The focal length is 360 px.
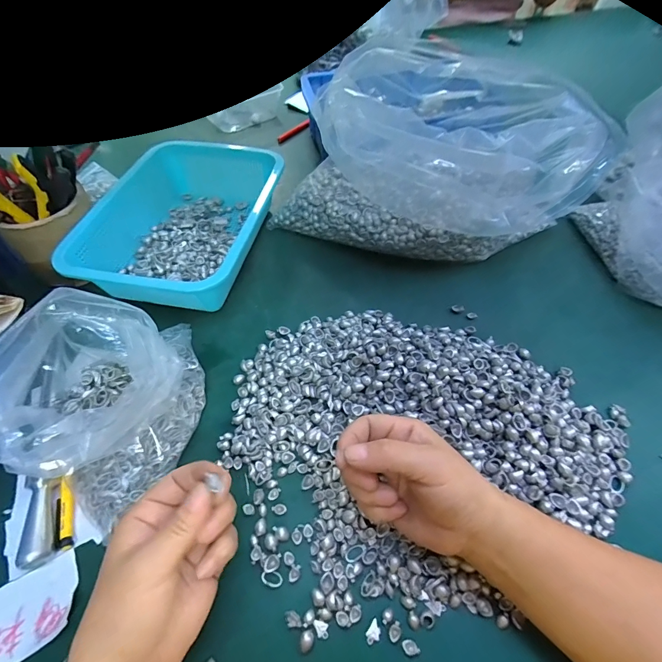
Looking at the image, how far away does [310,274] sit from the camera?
463 millimetres

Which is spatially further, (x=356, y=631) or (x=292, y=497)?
(x=292, y=497)

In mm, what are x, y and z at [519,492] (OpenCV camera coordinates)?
(152, 130, 290)

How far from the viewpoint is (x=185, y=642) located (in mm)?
212

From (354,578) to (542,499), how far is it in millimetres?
160

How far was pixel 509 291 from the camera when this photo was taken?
42.4 cm

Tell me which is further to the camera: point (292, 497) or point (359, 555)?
point (292, 497)

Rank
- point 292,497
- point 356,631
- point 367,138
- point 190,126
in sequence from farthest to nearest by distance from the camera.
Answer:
point 190,126, point 367,138, point 292,497, point 356,631

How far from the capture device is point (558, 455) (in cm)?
30.0

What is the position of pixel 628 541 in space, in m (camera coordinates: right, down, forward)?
(0.223, 0.158, 0.271)

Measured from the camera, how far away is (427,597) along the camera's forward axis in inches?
10.16

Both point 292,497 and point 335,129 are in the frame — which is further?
point 335,129

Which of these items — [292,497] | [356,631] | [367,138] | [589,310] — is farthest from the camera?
[589,310]

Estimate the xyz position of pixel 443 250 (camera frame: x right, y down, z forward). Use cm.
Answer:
(13.4, -9.5, 43.1)

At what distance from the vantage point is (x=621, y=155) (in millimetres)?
494

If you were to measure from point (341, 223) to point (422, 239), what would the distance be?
0.102m

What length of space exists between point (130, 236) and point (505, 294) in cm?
47.8

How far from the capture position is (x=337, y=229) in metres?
0.456

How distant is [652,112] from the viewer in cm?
42.7

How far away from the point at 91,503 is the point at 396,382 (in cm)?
27.4

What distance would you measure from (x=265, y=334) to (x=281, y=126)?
1.626 ft

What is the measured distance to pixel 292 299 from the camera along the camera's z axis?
0.437 metres

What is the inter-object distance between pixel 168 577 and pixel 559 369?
369 mm
